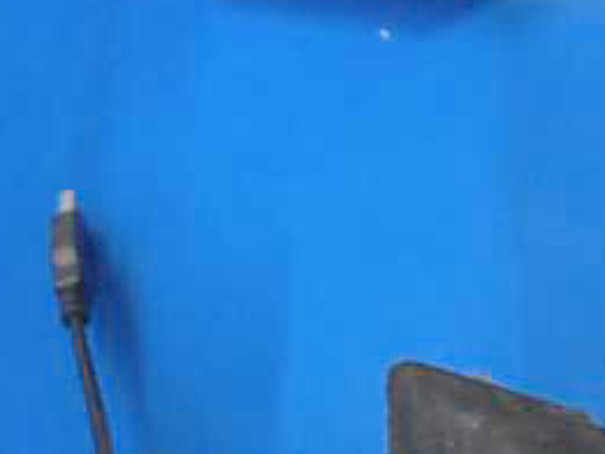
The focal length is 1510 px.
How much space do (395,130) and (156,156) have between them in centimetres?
6.2

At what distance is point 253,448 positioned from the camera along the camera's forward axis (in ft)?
1.06

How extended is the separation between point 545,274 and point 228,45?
102mm

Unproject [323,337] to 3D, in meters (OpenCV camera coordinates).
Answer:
(0.005, 0.025, 0.345)

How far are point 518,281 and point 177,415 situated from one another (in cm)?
9.0

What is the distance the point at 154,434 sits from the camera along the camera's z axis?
1.059ft

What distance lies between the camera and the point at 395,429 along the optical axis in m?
0.15

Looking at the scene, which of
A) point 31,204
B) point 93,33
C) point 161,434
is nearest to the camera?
point 161,434

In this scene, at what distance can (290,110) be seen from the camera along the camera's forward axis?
387 mm

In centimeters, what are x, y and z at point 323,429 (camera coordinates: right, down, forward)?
(0.5, 4.4, 33.0)

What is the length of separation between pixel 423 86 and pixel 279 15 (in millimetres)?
43

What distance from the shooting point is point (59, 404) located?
1.062ft

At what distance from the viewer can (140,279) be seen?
1.139 feet

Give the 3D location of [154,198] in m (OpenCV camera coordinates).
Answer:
(-0.036, -0.007, 0.362)

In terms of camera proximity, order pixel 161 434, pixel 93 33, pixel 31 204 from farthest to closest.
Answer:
1. pixel 93 33
2. pixel 31 204
3. pixel 161 434

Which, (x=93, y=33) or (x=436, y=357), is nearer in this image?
(x=436, y=357)

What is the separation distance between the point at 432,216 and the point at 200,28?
81 millimetres

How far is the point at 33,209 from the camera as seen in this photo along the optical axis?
0.35 metres

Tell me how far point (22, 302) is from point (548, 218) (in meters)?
0.13

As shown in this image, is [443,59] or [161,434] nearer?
[161,434]

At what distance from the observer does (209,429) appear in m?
0.33

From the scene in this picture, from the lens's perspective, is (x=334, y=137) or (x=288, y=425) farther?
(x=334, y=137)

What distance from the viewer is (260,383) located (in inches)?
13.17
